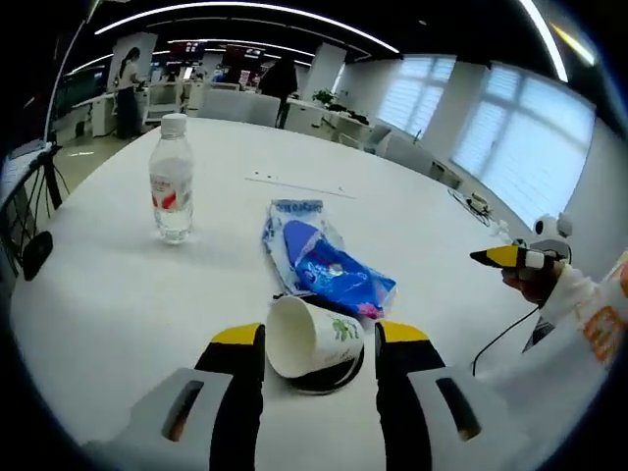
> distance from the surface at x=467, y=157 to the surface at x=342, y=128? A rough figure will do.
214 cm
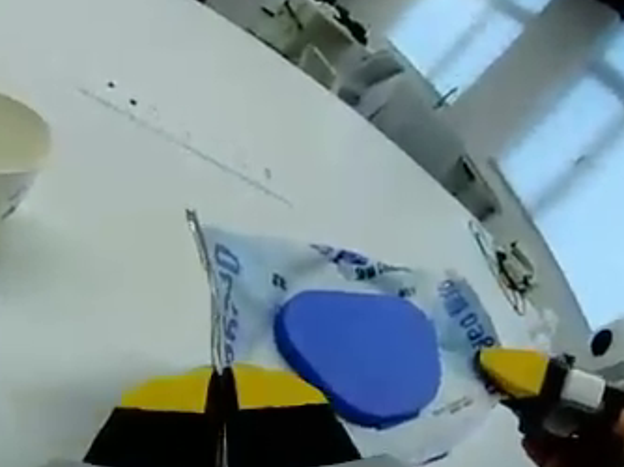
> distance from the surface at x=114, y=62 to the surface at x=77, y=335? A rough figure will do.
36 cm
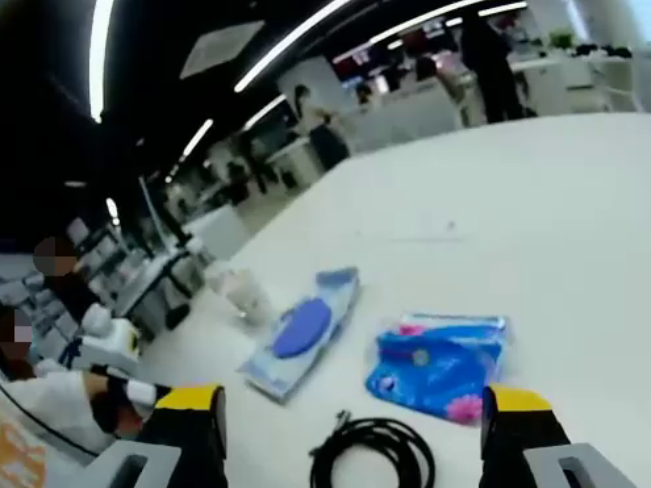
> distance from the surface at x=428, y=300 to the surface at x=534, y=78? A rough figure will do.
291 cm
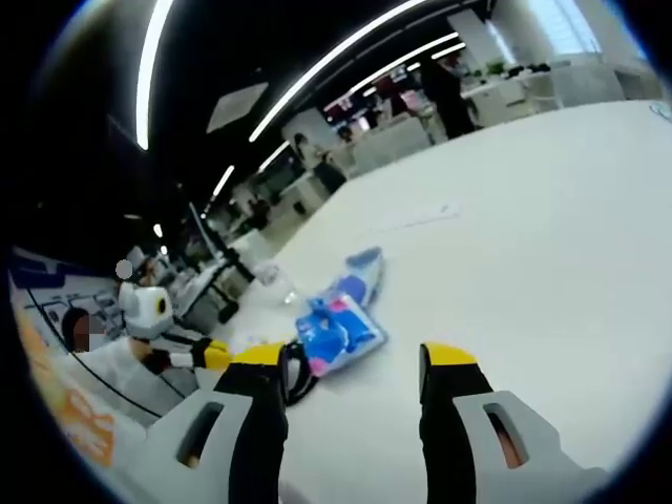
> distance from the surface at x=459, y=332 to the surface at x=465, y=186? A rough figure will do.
37 cm
